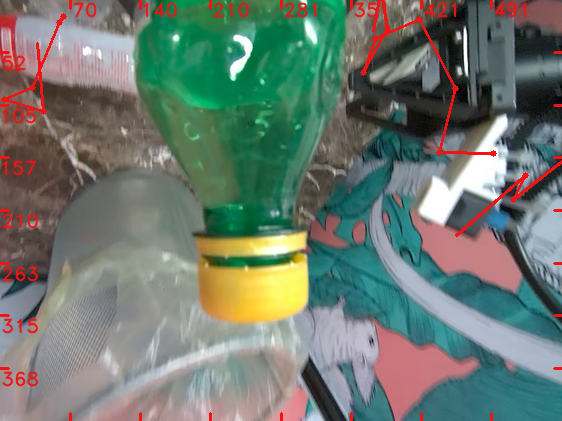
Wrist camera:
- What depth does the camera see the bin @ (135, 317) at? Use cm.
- 20.9 centimeters
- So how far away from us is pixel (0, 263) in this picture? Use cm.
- 36.8 centimeters
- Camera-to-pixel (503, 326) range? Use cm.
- 51.3 centimeters
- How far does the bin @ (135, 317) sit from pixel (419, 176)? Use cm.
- 58.1 centimeters
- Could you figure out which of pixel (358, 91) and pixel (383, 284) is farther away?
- pixel (383, 284)
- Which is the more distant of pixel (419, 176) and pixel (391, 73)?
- pixel (419, 176)
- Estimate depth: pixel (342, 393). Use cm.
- 65.7 centimeters
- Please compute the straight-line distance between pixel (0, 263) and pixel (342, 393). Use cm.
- 65.1 centimeters
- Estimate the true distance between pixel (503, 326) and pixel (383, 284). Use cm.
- 18.3 centimeters
